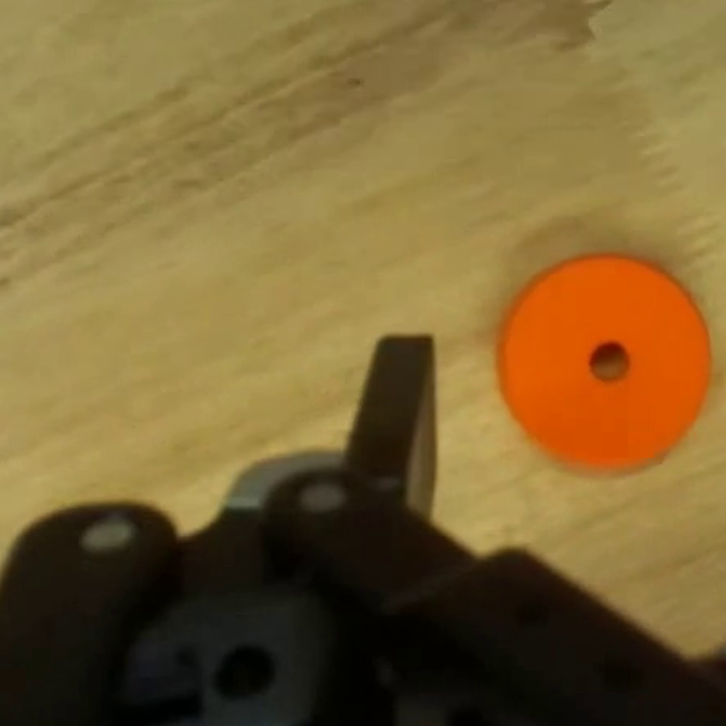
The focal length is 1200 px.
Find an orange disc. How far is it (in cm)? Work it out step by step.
Position in the image: (607, 344)
Edge pixels: (497, 363), (710, 363)
Span in pixels = 710 − 497 = 213 px
Real span ≈ 3.7 cm
Distance = focal length × real span / span in pixels = 1200 × 3.7 / 213 = 20.8 cm
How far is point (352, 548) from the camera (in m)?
0.107
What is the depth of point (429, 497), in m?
0.145
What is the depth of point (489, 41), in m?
0.215
